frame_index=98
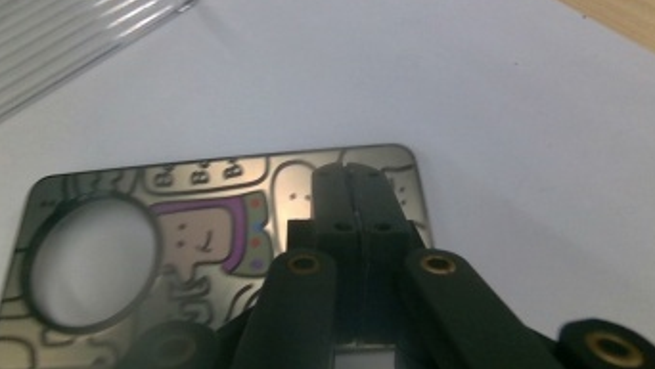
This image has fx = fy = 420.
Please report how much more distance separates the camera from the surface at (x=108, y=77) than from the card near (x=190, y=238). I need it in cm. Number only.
4.9

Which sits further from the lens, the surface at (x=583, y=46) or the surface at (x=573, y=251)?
surface at (x=583, y=46)

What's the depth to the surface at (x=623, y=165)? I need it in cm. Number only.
17.2

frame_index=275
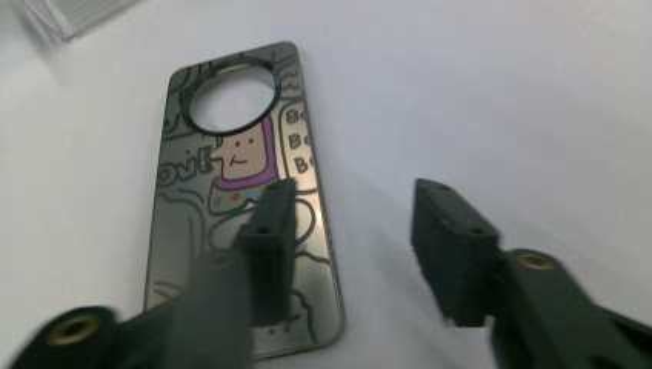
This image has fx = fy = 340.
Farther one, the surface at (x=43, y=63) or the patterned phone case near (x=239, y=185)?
surface at (x=43, y=63)

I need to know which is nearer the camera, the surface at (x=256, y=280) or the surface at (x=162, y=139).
surface at (x=256, y=280)

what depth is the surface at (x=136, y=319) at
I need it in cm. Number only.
6.0

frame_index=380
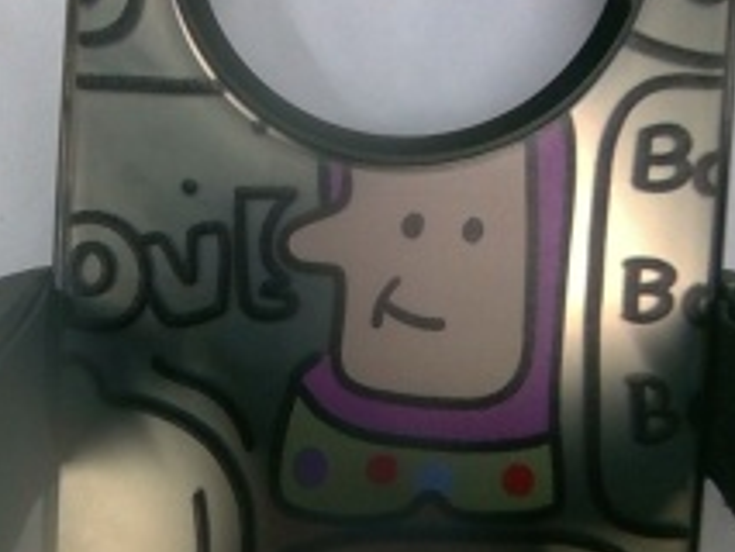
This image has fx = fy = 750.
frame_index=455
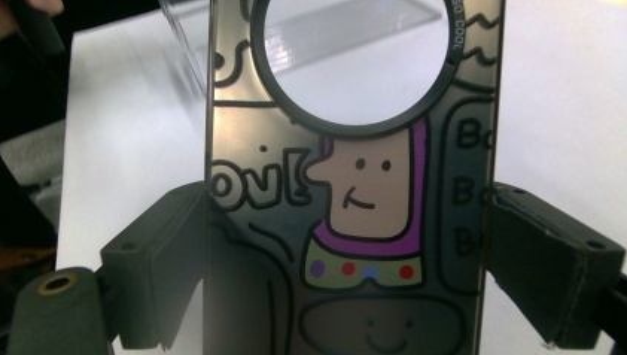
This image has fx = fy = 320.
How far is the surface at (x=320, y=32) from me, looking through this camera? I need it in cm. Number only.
32.9

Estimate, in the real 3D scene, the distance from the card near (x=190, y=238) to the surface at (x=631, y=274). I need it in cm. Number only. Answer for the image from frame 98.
16.1

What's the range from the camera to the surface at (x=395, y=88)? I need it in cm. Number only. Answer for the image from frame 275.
17.5

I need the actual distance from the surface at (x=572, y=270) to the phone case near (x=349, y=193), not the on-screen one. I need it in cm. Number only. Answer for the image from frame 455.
4.6

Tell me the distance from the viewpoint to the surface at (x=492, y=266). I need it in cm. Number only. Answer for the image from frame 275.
7.2

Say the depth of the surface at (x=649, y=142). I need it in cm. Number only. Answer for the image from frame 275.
13.8

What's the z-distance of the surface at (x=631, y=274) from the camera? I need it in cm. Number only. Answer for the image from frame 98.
15.5

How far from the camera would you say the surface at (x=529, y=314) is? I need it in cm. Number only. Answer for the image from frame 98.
15.1

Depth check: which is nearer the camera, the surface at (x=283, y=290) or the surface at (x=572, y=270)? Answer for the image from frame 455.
surface at (x=572, y=270)

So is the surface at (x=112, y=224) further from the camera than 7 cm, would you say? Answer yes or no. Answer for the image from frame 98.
yes

